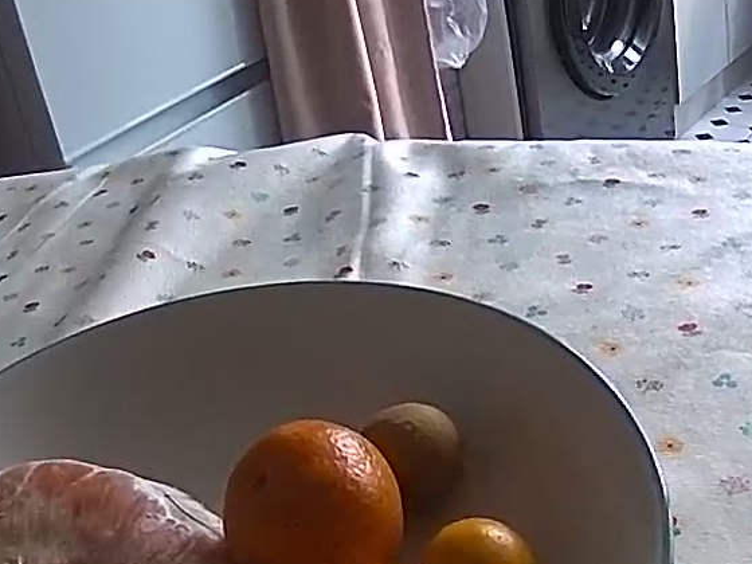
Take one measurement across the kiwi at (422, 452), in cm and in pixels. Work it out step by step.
True span ≈ 2.5 cm
Endpoints: (395, 405), (446, 494)
Span in the image = √((446 - 395)² + (494 - 405)²) = 103 px
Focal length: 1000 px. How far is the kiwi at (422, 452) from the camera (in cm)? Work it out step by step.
Depth = focal length × true span / span in the image = 1000 × 2.5 / 103 = 24.3 cm
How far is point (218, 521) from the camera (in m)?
0.24
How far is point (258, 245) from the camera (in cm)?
41.2
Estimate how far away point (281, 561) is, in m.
0.22
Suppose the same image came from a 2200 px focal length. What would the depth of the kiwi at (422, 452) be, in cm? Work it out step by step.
Depth = focal length × true span / span in the image = 2200 × 2.5 / 103 = 53.4 cm
